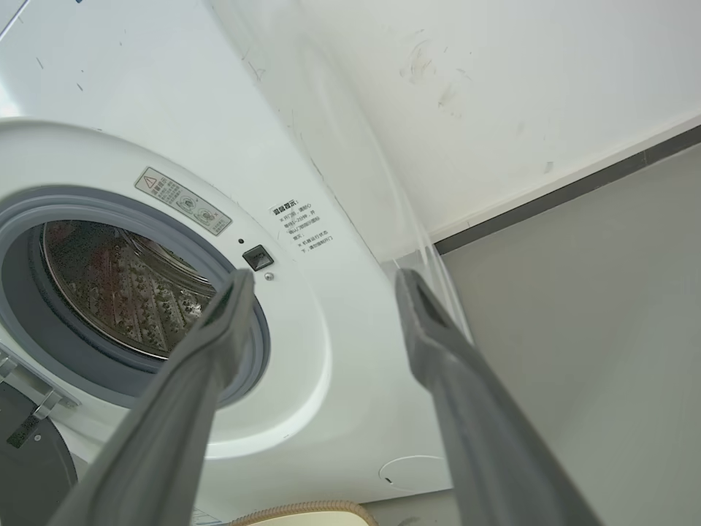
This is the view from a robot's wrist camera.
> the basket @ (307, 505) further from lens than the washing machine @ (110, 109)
yes
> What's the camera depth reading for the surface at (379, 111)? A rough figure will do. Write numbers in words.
eighty centimetres
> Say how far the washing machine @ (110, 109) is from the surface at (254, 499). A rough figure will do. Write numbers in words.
sixty-two centimetres
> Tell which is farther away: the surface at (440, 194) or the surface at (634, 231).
the surface at (440, 194)
